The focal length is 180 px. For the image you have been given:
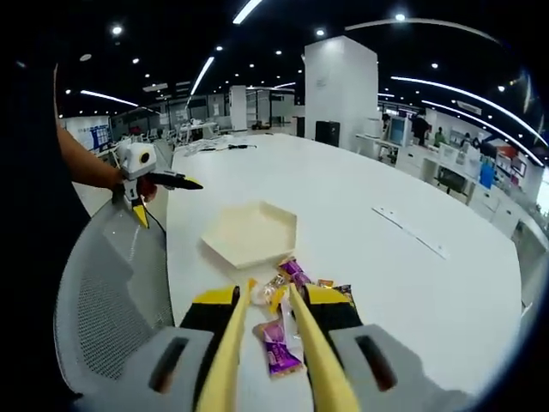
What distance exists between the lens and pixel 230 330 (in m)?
0.062

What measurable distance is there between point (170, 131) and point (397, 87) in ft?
26.142

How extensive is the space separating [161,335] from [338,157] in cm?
114.4

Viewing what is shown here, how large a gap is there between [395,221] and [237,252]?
0.448m

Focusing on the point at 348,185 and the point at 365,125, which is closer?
the point at 348,185

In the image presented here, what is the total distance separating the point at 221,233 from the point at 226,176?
0.403m

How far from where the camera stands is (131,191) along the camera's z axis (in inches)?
11.08

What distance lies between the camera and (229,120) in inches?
221.70

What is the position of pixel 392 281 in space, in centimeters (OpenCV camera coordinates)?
(23.6, 14.3, 27.6)

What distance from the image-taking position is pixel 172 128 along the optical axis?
5.284m

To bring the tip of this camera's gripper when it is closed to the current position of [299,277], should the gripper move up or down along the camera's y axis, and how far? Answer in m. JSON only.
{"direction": "down", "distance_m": 0.062}

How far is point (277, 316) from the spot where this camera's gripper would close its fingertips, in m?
0.158

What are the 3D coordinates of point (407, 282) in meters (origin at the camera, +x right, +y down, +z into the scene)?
(0.272, 0.150, 0.263)

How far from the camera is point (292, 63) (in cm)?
399.2

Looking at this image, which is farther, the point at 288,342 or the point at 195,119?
the point at 195,119

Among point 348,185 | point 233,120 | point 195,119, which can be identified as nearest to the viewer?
point 348,185

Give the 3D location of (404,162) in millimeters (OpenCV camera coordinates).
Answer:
(1700, -584, 1814)

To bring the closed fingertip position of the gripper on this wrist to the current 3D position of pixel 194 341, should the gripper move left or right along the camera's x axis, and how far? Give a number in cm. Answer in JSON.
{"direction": "left", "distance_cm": 4.2}

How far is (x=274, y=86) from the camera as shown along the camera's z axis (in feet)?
17.355

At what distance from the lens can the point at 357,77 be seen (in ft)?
7.367

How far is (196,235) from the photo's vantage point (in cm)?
41.2

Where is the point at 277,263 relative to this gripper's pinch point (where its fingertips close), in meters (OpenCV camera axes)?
(-0.001, 0.053, 0.211)

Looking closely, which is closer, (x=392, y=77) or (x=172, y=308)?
(x=172, y=308)

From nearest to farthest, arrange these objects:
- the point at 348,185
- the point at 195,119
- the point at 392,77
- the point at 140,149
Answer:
the point at 140,149, the point at 348,185, the point at 392,77, the point at 195,119

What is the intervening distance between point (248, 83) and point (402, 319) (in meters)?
6.938

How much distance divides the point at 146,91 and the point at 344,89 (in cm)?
583.2

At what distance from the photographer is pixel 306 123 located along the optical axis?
128.67 inches
